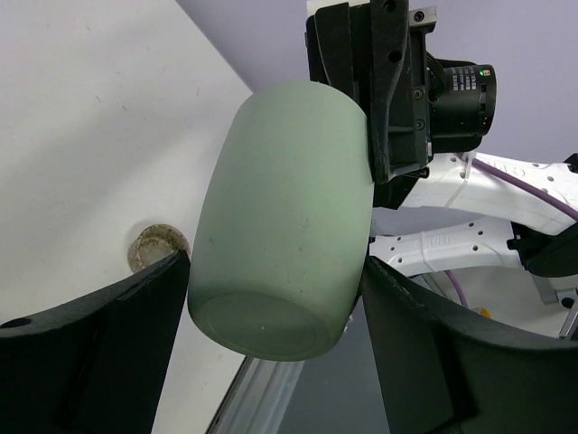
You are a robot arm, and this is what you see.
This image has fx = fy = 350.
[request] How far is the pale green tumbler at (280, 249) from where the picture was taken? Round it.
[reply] about 4 inches
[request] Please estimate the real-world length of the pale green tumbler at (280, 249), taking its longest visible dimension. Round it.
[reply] about 5 inches
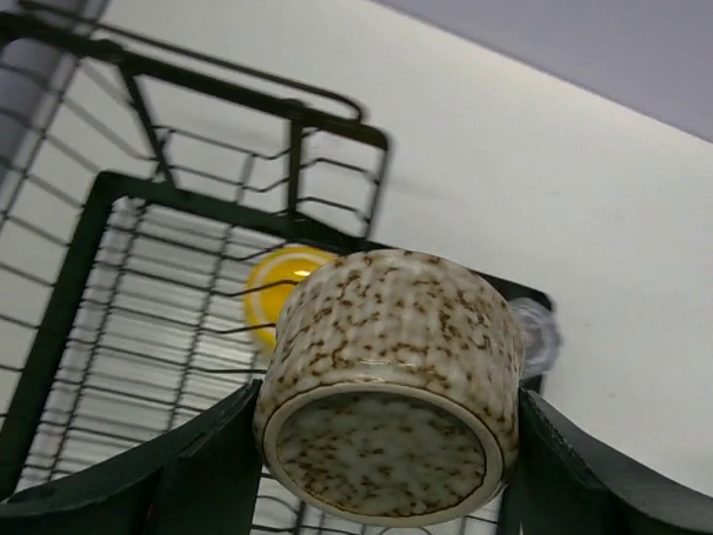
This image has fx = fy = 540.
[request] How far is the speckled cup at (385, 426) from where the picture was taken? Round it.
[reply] about 5 inches
